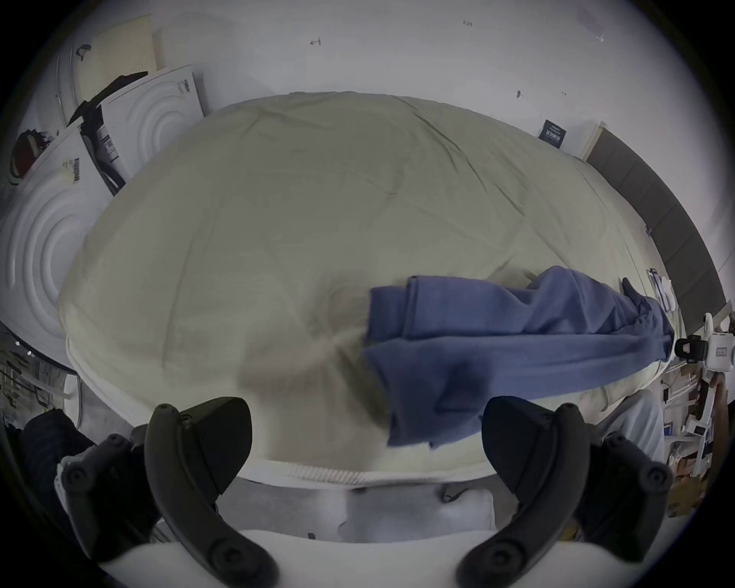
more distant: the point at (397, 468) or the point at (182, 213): point at (182, 213)
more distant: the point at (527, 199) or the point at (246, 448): point at (527, 199)
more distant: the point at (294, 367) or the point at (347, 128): point at (347, 128)
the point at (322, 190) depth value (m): 0.233
